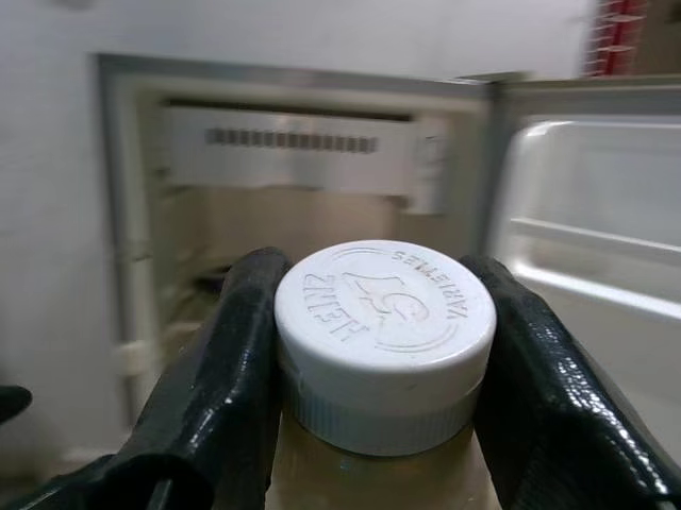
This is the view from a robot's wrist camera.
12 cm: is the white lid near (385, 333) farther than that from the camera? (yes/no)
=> no
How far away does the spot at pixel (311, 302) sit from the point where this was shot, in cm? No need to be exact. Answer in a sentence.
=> Seen from the camera, the spot at pixel (311, 302) lies at a depth of 7 cm.
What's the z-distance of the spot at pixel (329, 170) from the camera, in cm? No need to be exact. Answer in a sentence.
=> The camera is separated from the spot at pixel (329, 170) by 53 cm.
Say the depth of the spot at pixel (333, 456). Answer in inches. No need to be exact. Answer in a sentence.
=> The spot at pixel (333, 456) appears at a camera distance of 3 in.
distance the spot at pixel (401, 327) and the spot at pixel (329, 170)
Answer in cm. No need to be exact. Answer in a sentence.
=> In the real scene, the spot at pixel (401, 327) and the spot at pixel (329, 170) are separated by 48 cm, point to point.
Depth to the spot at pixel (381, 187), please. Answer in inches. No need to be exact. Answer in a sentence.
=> From the viewpoint of this photo, the spot at pixel (381, 187) is 21 in away.
